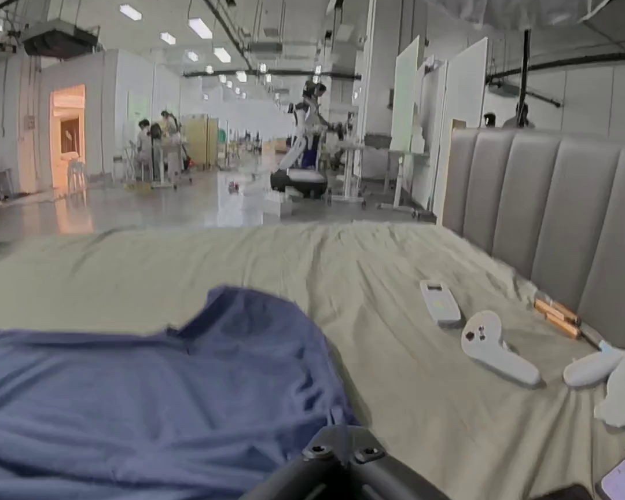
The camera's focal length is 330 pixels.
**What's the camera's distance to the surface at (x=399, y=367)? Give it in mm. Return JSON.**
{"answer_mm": 381}

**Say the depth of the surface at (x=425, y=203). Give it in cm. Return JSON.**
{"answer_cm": 371.2}

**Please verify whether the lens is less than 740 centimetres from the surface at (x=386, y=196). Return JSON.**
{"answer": true}

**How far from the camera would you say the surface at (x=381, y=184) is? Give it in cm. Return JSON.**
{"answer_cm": 540.0}

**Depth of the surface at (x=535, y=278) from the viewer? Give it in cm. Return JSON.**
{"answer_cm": 60.1}

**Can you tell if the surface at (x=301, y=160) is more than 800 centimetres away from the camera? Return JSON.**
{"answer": false}

